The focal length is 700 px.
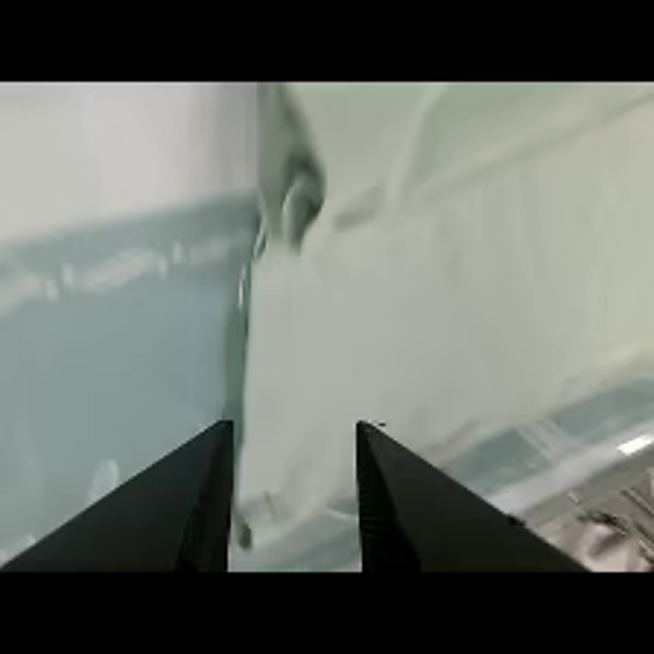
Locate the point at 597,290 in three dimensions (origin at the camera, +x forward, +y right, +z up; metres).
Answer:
(0.379, 0.158, 0.026)

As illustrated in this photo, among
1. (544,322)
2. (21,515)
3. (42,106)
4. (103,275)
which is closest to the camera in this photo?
(42,106)

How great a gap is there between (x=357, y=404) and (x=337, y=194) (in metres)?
0.11

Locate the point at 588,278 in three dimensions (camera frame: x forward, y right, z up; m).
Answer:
(0.368, 0.149, 0.031)

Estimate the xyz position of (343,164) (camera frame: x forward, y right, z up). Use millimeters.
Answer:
(246, 13, 61)

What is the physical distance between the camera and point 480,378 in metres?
0.37

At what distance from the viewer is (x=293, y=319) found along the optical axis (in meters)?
0.28

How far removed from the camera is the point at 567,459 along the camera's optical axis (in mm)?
496

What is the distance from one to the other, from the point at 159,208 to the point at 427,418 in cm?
20.0

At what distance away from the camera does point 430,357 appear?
0.34 m

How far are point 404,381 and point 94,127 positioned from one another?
19.3 cm

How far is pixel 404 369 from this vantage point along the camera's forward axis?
330 mm

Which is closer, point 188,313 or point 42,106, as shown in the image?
point 42,106

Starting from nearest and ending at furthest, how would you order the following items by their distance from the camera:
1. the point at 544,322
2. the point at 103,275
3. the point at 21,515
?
the point at 103,275 → the point at 21,515 → the point at 544,322

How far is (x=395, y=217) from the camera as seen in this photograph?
0.897ft

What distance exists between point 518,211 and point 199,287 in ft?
0.49

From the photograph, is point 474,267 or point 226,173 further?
point 474,267

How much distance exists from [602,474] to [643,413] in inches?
2.43

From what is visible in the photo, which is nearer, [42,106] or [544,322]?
[42,106]

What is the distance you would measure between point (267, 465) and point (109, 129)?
6.73 inches

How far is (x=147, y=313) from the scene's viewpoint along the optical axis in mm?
238

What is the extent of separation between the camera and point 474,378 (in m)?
0.37

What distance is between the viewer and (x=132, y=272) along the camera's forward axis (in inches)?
8.92
